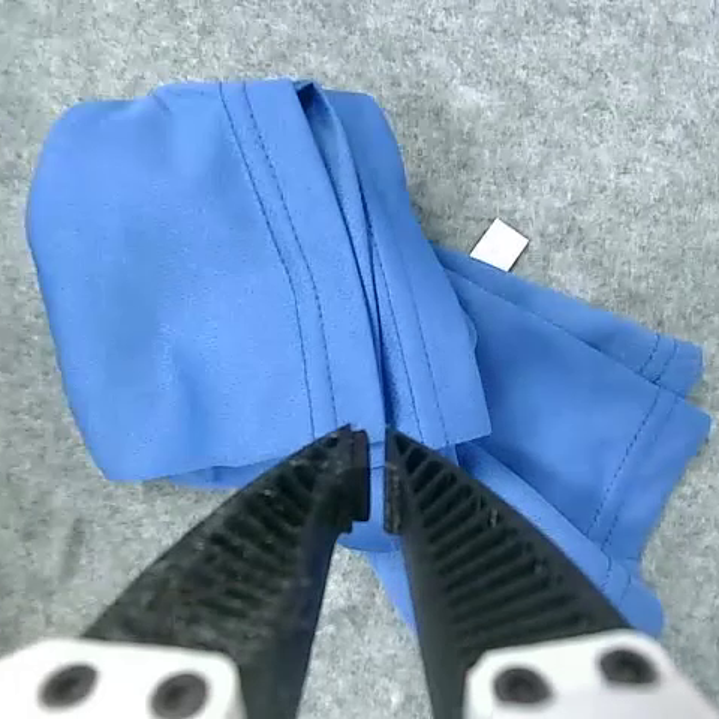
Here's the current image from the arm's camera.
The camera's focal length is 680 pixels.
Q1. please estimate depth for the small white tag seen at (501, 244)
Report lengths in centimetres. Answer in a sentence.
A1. From the viewpoint of this photo, the small white tag seen at (501, 244) is 23.3 cm away.

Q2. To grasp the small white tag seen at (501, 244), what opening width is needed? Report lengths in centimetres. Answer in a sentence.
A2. The small white tag seen at (501, 244) measures 1.5 cm across.

